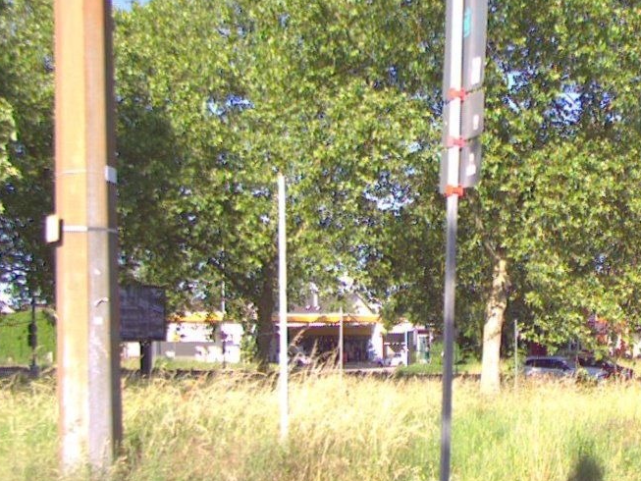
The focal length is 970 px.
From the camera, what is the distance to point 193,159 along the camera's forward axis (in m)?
32.3

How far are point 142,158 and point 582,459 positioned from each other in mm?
24727

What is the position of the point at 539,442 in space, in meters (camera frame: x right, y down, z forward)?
(2.45, 2.16, 10.56)

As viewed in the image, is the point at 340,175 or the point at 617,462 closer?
the point at 617,462

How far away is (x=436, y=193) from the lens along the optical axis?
3515 cm

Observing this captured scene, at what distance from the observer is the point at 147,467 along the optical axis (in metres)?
7.41

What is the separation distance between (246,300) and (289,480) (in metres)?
32.6

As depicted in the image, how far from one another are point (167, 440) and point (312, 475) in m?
1.54

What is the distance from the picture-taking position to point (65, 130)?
8.01 metres

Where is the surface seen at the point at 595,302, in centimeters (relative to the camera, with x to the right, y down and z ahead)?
(744, 159, 2573)

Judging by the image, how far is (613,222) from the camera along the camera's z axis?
3439cm

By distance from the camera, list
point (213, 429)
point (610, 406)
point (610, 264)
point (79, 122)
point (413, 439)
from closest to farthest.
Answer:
point (79, 122)
point (213, 429)
point (413, 439)
point (610, 406)
point (610, 264)

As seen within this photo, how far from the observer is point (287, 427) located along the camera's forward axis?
8.47 meters

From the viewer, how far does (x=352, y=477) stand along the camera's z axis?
28.1 feet

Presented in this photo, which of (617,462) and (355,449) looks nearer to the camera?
(355,449)

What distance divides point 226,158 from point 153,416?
2308cm

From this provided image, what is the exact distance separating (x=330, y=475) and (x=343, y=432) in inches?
19.3

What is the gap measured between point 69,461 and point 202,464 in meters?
1.00

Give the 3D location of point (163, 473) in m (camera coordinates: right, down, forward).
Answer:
(-1.25, 1.80, 7.87)

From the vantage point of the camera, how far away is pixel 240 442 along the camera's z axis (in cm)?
835

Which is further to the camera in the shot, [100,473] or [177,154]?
[177,154]

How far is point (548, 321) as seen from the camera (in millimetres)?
25975

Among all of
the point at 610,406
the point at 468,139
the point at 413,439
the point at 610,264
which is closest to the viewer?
the point at 468,139
